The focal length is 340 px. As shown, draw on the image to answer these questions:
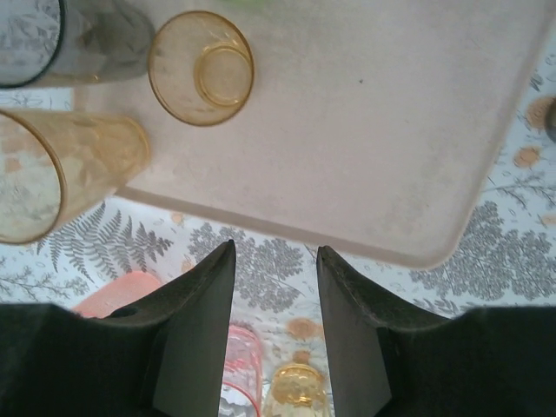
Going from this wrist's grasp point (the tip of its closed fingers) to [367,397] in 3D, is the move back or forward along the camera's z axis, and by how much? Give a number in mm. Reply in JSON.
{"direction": "back", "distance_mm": 78}

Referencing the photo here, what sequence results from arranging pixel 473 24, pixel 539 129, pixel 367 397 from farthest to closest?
pixel 539 129, pixel 473 24, pixel 367 397

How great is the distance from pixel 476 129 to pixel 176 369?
31.7 centimetres

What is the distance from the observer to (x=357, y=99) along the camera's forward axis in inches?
11.75

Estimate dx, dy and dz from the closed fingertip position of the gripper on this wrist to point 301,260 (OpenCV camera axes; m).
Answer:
(0.025, 0.036, 0.205)

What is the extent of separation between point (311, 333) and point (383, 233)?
140mm

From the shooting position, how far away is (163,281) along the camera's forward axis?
37.5 centimetres

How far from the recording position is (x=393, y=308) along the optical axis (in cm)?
7.8

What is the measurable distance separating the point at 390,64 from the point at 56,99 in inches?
12.18

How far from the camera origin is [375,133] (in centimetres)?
30.6

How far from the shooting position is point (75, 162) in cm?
20.9

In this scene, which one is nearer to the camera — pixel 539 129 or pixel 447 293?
pixel 539 129

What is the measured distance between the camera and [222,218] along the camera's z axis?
0.345m

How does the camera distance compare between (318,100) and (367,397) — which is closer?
(367,397)

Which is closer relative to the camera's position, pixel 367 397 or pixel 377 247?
pixel 367 397

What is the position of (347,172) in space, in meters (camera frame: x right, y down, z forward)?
(0.063, -0.032, 0.319)

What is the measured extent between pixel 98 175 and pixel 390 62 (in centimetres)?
24.7

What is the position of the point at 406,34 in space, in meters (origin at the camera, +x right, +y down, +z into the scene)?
(0.104, -0.143, 0.280)

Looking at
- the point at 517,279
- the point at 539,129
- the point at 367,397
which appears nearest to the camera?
the point at 367,397

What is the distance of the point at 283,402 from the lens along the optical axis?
0.384 metres

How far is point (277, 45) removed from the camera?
291mm

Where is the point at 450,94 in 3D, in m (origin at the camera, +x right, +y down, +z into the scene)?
(0.146, -0.097, 0.291)

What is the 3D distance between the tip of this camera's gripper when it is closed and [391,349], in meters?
0.101

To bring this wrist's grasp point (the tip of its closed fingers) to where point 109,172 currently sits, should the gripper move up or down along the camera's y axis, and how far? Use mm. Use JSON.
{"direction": "up", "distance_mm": 45}

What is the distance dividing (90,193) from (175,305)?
184 mm

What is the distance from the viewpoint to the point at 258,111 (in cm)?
30.9

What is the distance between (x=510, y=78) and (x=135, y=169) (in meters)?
0.331
